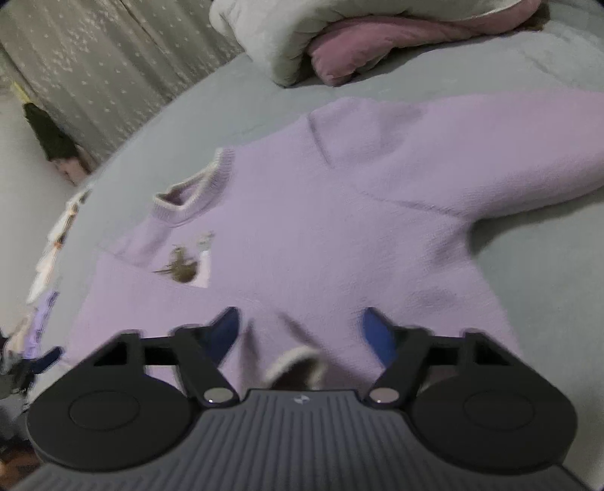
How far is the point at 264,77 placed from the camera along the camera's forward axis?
1.862 feet

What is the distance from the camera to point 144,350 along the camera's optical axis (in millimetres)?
76

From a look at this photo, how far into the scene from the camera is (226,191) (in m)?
0.275

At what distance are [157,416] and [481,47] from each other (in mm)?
483

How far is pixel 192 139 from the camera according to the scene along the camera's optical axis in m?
0.519

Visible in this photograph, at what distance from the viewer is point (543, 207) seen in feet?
0.435

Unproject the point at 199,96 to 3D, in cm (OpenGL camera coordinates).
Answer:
(-36.1, 52.7, -82.1)

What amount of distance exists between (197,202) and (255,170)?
0.072 meters

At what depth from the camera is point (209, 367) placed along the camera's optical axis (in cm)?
6.8

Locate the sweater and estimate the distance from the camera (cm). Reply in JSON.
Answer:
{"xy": [321, 234], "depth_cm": 18.0}

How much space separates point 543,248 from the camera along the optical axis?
0.121m

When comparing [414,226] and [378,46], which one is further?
[378,46]

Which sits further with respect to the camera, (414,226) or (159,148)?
(159,148)

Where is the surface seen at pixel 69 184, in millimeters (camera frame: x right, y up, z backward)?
(-2262, 625, -1960)

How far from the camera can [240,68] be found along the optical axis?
2.672 feet

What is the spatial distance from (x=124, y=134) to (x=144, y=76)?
58.7 centimetres

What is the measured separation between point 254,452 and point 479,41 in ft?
1.649

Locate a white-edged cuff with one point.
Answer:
(295, 362)
